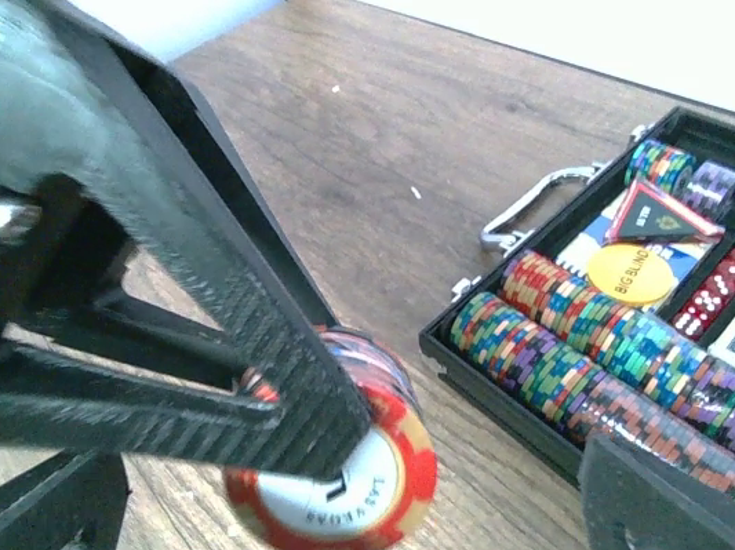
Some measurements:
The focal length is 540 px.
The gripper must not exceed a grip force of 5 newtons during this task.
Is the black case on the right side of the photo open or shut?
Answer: The black case is open, with its contents visible.
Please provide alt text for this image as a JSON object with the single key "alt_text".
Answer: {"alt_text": "A black gripper near a stack of red and white chips on a wooden surface, with a case of colourful poker chips to the right."}
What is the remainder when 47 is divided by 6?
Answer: The remainder is five.
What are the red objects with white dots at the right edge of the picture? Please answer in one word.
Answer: Dice
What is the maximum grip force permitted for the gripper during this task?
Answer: The maximum permitted grip force is 5 newtons.
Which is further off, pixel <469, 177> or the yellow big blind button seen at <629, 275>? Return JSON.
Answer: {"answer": "pixel <469, 177>"}
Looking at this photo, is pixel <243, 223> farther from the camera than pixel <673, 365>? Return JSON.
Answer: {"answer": false}
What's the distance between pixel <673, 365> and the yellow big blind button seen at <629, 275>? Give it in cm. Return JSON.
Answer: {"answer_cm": 7.1}
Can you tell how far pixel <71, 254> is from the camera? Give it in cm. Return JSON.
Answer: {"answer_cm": 10.3}
